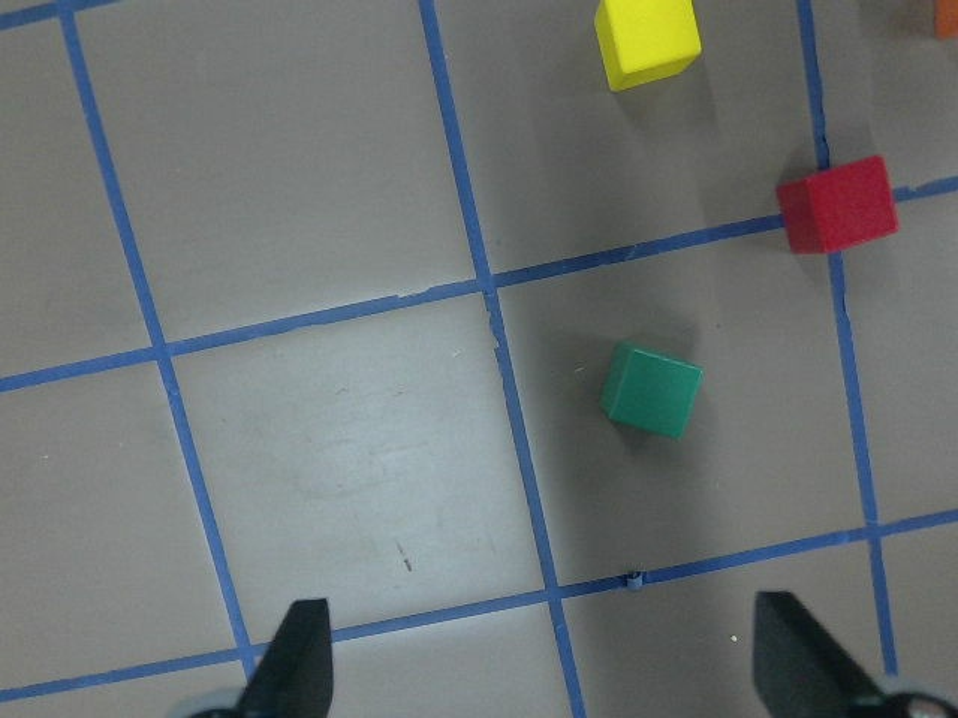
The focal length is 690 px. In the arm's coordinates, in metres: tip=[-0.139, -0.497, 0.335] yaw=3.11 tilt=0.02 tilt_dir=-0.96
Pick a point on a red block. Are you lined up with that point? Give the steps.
Red block: at (840, 208)
Where the gripper would land: (508, 394)
Error right in the picture ≈ 0.206 m
Error up in the picture ≈ 0.120 m
Picture right, in the arm's axes = (cos(yaw), sin(yaw)) = (cos(3.11), sin(3.11)) = (-1.000, 0.032)
Picture up, in the arm's axes = (-sin(yaw), cos(yaw)) = (-0.032, -1.000)
Move = error right * picture right + error up * picture up = 0.206 * (-1.000, 0.032) + 0.120 * (-0.032, -1.000) = (-0.210, -0.113) m
New position = tip + move = (-0.139, -0.497) + (-0.210, -0.113) = (-0.349, -0.610) m
Distance to move = sqrt((-0.210)^2 + (-0.113)^2) = 0.238 m
Lined up (within 0.02 m)? 0.238 >= 0.02, so no
